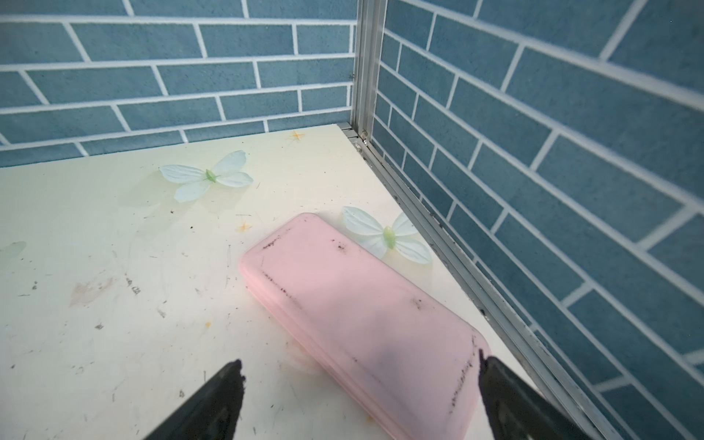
Question: What's the fingertip-to-target distance if the target is the pink case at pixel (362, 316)? (Unit: millimetres) A rough figure will do. Return JSON.
Answer: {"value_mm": 89}

